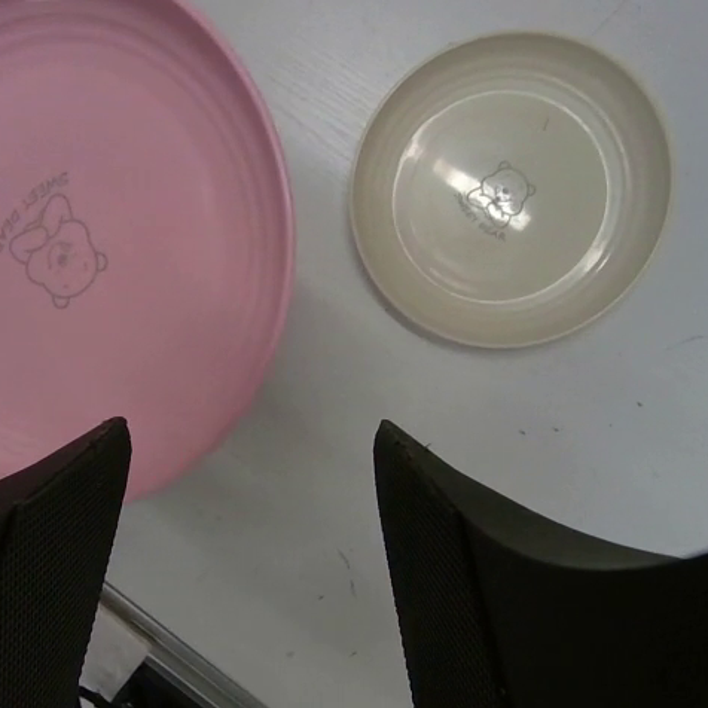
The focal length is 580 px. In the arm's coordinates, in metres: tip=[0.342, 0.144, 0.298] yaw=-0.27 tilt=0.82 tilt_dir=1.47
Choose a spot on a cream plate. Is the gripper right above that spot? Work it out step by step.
Cream plate: at (510, 186)
Spot straight below the gripper: (334, 357)
Offset right in the picture ≈ 0.118 m
Offset up in the picture ≈ 0.119 m
Picture right, in the arm's axes = (cos(yaw), sin(yaw)) = (cos(-0.27), sin(-0.27)) = (0.964, -0.267)
Picture up, in the arm's axes = (-sin(yaw), cos(yaw)) = (0.267, 0.964)
Move = offset right * picture right + offset up * picture up = 0.118 * (0.964, -0.267) + 0.119 * (0.267, 0.964) = (0.146, 0.083) m
Goal = tip + move = (0.342, 0.144) + (0.146, 0.083) = (0.488, 0.227) m
Length of the move = sqrt(0.146^2 + 0.083^2) = 0.168 m
Lined up (within 0.02 m)? 0.168 >= 0.02, so no
